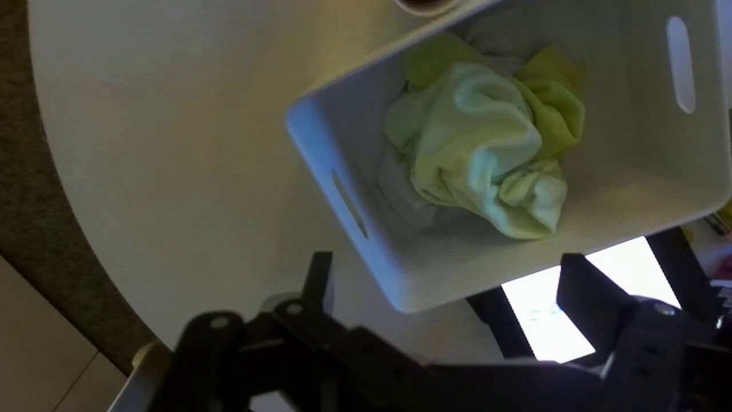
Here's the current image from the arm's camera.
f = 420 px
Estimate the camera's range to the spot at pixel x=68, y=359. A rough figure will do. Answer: 157 centimeters
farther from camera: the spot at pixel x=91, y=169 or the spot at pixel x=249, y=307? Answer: the spot at pixel x=249, y=307
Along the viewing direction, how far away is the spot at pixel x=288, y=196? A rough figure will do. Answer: 62 centimeters
